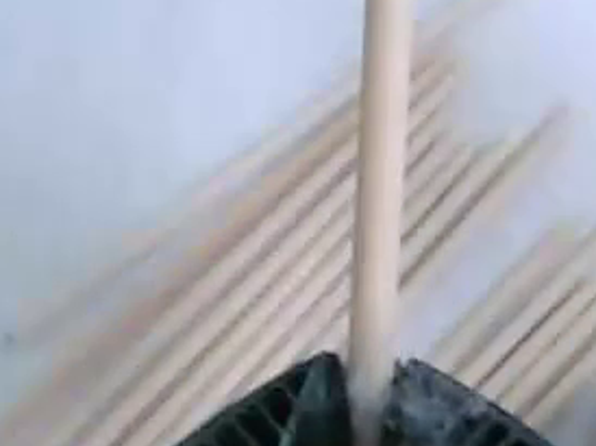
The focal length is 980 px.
How far into the scene is pixel (503, 72), counting from the camera in centimetres? Format: JSON

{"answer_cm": 28.8}

In the actual world, pixel (523, 314) is how far from pixel (303, 77) in centimetres? Format: JSON

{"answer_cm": 9.4}

From the camera, how far is pixel (90, 223) in centimetres? Format: JSON

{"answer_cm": 27.7}

